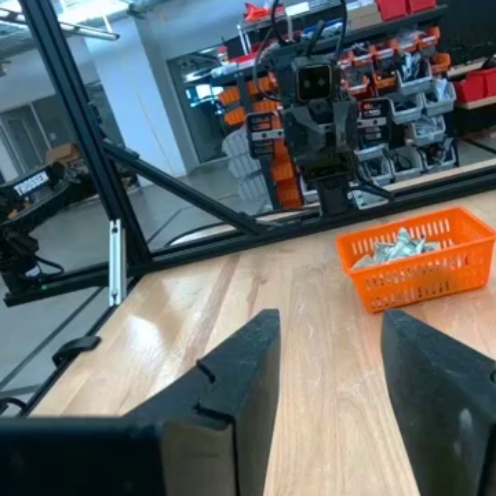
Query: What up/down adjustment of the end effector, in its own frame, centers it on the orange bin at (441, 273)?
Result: down 119 mm
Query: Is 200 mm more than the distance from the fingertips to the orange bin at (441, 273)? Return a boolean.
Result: false
